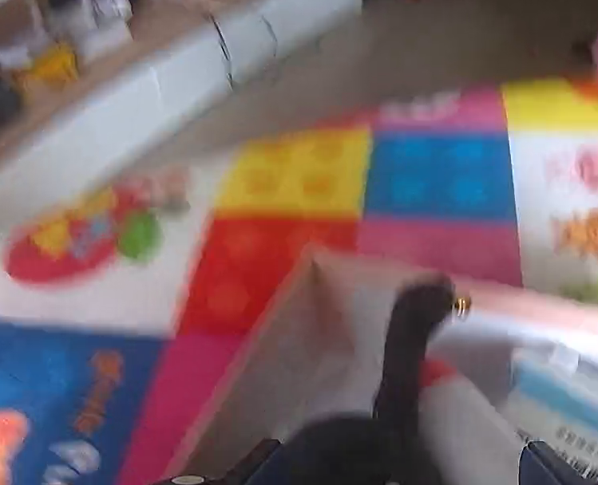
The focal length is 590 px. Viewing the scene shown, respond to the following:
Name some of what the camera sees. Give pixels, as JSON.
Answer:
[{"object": "tube", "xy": [473, 435]}]

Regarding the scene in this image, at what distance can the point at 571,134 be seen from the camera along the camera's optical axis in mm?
405

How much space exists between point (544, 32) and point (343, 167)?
1.910 m

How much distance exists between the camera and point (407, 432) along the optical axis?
7.02 inches

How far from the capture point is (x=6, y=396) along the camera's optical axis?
1.015 ft

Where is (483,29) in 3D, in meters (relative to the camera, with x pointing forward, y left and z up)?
(1.988, -0.635, 0.785)

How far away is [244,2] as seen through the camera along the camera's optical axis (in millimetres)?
1703

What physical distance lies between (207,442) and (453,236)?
21.3cm

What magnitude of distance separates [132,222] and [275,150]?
11.6 centimetres

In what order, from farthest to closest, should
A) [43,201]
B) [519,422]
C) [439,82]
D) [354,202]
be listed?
[439,82]
[43,201]
[354,202]
[519,422]

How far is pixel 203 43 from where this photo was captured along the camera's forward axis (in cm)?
159.7

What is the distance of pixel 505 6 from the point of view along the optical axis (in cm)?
218.1

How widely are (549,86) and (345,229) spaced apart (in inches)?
9.35

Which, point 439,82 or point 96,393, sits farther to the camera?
point 439,82

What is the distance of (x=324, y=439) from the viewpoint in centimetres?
17.9

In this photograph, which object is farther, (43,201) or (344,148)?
(43,201)

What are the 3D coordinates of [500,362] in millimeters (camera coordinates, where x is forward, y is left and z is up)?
(238, -85, -50)

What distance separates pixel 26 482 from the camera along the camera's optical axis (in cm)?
26.6
